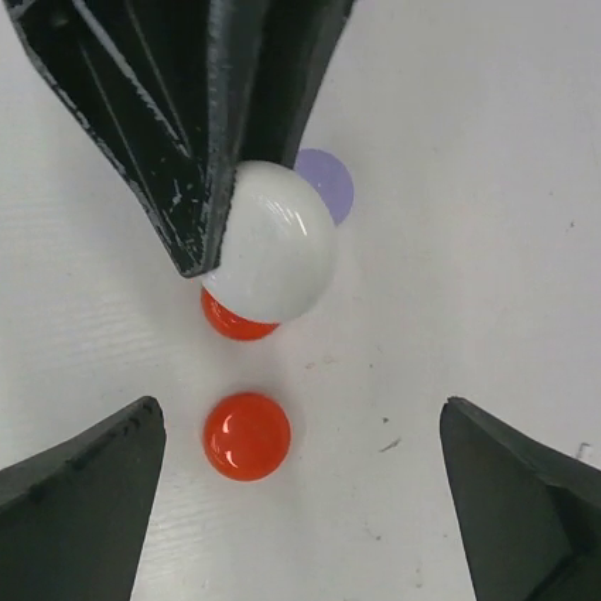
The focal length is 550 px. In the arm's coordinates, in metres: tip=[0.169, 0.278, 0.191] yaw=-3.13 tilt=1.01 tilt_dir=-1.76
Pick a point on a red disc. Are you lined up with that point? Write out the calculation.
Red disc: pixel (245, 430)
Spot straight below the gripper: (217, 401)
Error right in the image ≈ 0.014 m
Error up in the image ≈ -0.015 m
Image right, in the arm's axes = (cos(yaw), sin(yaw)) = (cos(-3.13), sin(-3.13)) = (-1.000, -0.012)
Image up, in the arm's axes = (-sin(yaw), cos(yaw)) = (0.012, -1.000)
Move = error right · image right + error up · image up = 0.014 · (-1.000, -0.012) + (-0.015) · (0.012, -1.000) = (-0.014, 0.015) m
Goal = tip + move = (0.169, 0.278) + (-0.014, 0.015) = (0.155, 0.293) m
Distance to move = √((-0.014)² + 0.015²) = 0.021 m
Lined up (within 0.02 m)? 0.021 ≥ 0.02, so no
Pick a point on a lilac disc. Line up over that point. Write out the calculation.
Lilac disc: pixel (317, 166)
Spot straight below the gripper: (217, 401)
Error right in the image ≈ 0.056 m
Error up in the image ≈ 0.139 m
Image right, in the arm's axes = (cos(yaw), sin(yaw)) = (cos(-3.13), sin(-3.13)) = (-1.000, -0.012)
Image up, in the arm's axes = (-sin(yaw), cos(yaw)) = (0.012, -1.000)
Move = error right · image right + error up · image up = 0.056 · (-1.000, -0.012) + 0.139 · (0.012, -1.000) = (-0.054, -0.140) m
Goal = tip + move = (0.169, 0.278) + (-0.054, -0.140) = (0.115, 0.138) m
Distance to move = √((-0.054)² + (-0.140)²) = 0.150 m
Lined up before the move (within 0.02 m)? 0.150 ≥ 0.02, so no
